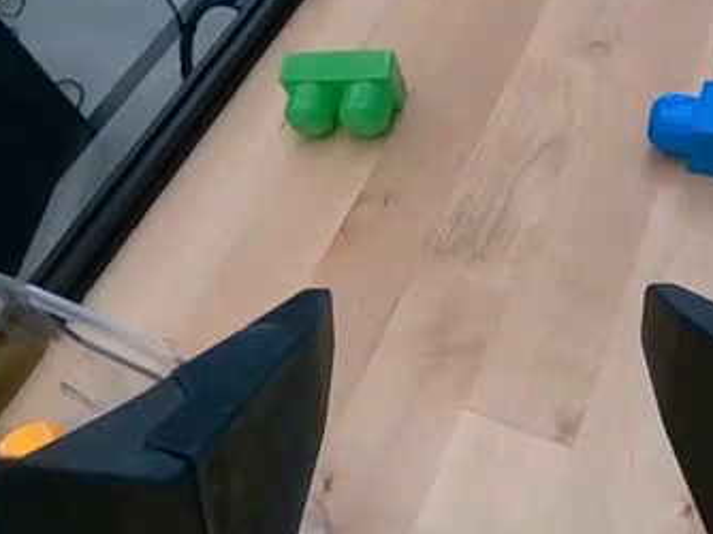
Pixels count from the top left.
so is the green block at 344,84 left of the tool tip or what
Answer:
yep
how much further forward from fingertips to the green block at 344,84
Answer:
27.7 cm
